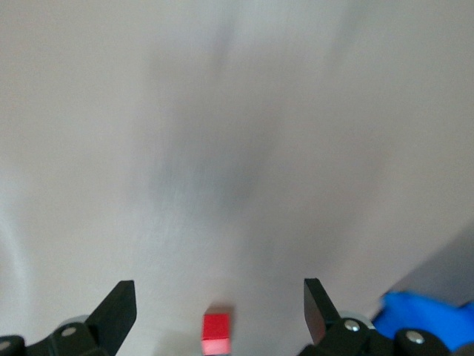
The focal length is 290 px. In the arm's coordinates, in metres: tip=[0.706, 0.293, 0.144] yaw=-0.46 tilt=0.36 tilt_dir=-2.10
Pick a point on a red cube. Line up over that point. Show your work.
Red cube: pixel (216, 324)
Spot straight below the gripper: (229, 174)
Gap right in the image ≈ -0.023 m
Gap up in the image ≈ -0.220 m
Image right, in the arm's axes = (cos(yaw), sin(yaw)) = (cos(-0.46), sin(-0.46)) = (0.896, -0.444)
Image up, in the arm's axes = (-sin(yaw), cos(yaw)) = (0.444, 0.896)
Move = gap right · image right + gap up · image up = -0.023 · (0.896, -0.444) + (-0.220) · (0.444, 0.896) = (-0.118, -0.187) m
Target = tip + move = (0.706, 0.293) + (-0.118, -0.187) = (0.588, 0.106) m
Distance to move = √((-0.118)² + (-0.187)²) = 0.221 m
Lined up before moving (within 0.02 m)? 0.221 ≥ 0.02, so no
